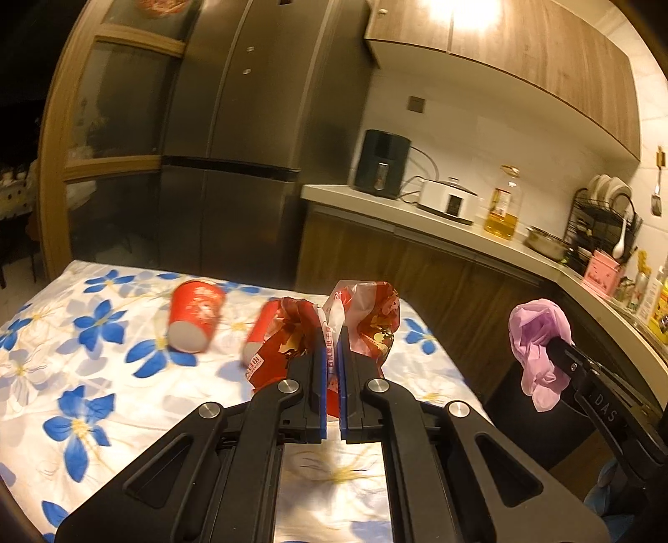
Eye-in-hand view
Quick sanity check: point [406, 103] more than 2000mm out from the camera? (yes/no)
No.
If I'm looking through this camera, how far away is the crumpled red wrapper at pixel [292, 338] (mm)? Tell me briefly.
Close to 131mm.
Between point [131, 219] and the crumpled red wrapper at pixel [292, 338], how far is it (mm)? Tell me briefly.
Looks like 1309mm.
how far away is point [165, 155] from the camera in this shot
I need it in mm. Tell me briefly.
Maybe 898mm.
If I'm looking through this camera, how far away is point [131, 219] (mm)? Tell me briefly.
Depth: 964mm.
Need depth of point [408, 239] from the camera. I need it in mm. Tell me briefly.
It's about 827mm away.
